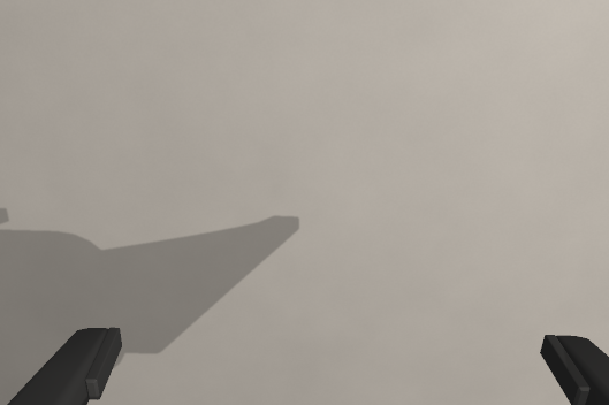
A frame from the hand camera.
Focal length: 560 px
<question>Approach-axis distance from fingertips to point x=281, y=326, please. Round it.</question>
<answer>12 cm.</answer>
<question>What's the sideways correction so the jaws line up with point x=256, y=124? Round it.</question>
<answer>2 cm left.</answer>
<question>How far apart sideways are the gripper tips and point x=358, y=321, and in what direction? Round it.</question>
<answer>2 cm right.</answer>
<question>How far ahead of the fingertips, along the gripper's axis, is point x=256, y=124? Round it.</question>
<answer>12 cm.</answer>
